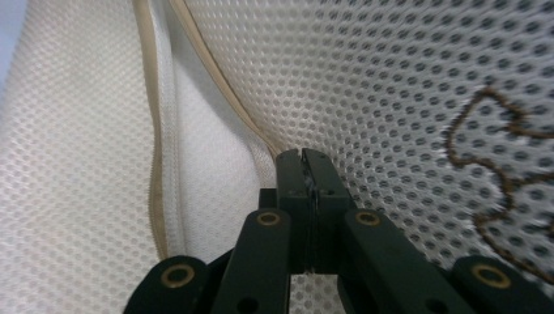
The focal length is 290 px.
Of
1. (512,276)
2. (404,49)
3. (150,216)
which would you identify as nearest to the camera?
(512,276)

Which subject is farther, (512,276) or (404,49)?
(404,49)

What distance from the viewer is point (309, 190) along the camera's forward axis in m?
0.09

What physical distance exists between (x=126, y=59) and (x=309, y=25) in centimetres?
9.8

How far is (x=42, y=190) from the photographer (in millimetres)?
119

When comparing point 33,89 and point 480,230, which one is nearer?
point 480,230

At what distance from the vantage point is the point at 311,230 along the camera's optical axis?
81 mm

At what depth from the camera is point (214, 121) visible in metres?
0.12

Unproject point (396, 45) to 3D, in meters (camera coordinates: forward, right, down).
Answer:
(0.077, 0.033, -0.031)

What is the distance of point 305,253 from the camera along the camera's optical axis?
8.0 cm

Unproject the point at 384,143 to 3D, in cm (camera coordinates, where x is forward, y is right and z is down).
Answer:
(8.6, 3.3, -0.4)

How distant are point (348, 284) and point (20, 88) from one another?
0.17 metres

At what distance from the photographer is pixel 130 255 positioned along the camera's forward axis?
0.366 feet

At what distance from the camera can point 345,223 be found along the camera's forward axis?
7.1cm

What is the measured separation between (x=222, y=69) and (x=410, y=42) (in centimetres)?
7.7

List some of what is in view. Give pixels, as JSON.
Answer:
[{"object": "cream mesh laundry bag", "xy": [392, 79]}]

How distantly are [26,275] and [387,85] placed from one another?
0.15 meters

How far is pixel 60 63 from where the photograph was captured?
0.14 meters
